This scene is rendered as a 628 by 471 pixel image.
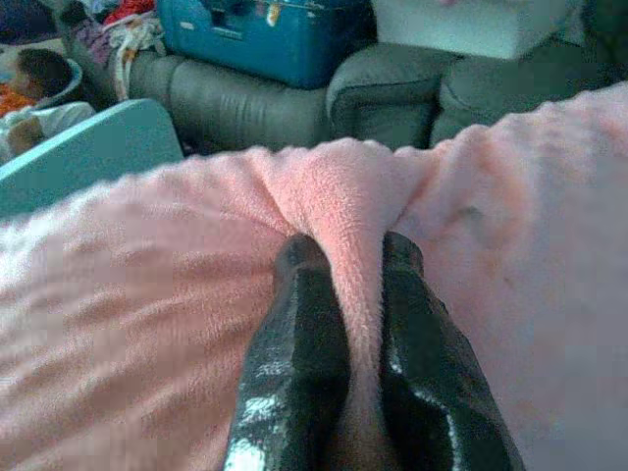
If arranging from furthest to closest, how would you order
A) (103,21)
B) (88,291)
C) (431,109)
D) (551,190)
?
(103,21)
(431,109)
(551,190)
(88,291)

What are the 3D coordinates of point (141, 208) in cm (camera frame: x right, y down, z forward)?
(-5.4, -0.9, 12.4)

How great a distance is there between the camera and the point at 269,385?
0.183 feet

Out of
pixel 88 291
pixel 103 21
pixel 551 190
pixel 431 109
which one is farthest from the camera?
pixel 103 21

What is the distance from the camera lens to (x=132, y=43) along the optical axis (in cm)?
117.8

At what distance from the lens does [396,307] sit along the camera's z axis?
6.4 centimetres

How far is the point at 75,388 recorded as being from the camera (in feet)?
0.267

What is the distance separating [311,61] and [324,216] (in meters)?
0.866

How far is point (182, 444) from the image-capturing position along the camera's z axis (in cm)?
7.6

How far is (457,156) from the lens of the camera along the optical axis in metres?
0.135

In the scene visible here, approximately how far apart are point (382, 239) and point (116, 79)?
1376mm

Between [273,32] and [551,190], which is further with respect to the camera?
[273,32]

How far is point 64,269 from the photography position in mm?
107

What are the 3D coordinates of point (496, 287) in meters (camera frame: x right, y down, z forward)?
(0.046, 0.013, 0.103)

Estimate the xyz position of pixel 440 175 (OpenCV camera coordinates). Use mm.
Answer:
(39, -20, 127)

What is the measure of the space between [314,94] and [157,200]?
823 mm

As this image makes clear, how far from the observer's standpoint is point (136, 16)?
1.223 meters

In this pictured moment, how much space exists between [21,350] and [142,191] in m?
0.057

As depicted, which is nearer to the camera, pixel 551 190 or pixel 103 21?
pixel 551 190

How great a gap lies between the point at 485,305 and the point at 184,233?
0.274 feet

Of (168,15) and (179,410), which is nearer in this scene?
(179,410)

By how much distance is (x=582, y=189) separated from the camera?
12.5cm

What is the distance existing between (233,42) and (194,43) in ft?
0.504
